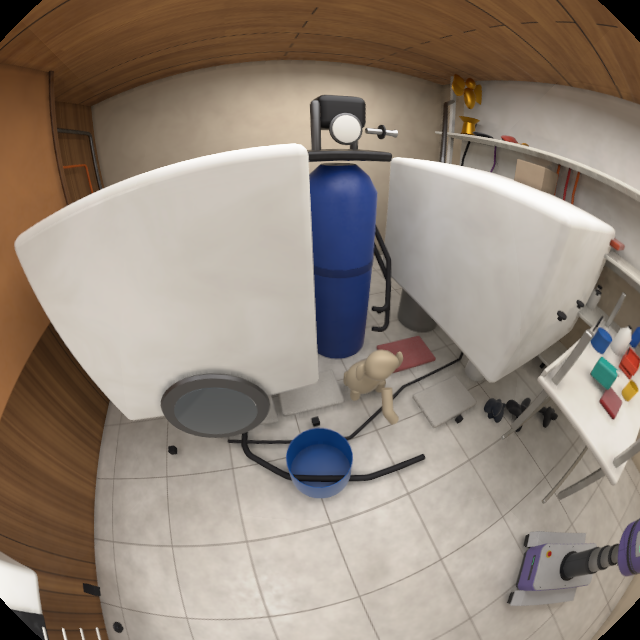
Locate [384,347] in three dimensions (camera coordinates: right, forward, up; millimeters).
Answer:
(559, 2156, -238)

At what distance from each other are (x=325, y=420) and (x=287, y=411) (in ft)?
0.896

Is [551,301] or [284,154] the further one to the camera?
[551,301]

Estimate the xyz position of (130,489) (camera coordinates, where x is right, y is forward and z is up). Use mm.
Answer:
(-1328, 1155, -1187)

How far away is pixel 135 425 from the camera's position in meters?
1.566

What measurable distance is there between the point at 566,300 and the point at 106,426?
3.455 metres

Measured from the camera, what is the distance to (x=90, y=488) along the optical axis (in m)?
1.022

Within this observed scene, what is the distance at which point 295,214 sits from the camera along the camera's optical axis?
0.717 meters

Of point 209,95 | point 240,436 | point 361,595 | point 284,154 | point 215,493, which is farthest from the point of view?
point 209,95

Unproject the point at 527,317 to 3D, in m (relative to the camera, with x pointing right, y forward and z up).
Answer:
(0.963, 0.912, 0.012)

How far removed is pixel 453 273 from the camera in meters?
1.362

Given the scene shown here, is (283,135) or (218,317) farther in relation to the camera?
(283,135)

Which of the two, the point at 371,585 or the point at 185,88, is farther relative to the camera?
the point at 185,88

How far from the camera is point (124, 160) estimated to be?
1.842 metres

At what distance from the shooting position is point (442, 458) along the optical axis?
139.0cm

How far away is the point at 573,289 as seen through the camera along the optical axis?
95.1 cm

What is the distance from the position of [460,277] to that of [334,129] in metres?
1.097

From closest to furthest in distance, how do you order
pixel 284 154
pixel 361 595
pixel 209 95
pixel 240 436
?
1. pixel 284 154
2. pixel 361 595
3. pixel 240 436
4. pixel 209 95

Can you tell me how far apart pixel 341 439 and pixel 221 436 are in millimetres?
688

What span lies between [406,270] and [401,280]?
4.79 inches

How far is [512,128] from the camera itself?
1.594 meters

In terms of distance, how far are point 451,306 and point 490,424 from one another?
3.284 ft

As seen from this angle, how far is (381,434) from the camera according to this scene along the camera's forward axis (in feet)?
5.185
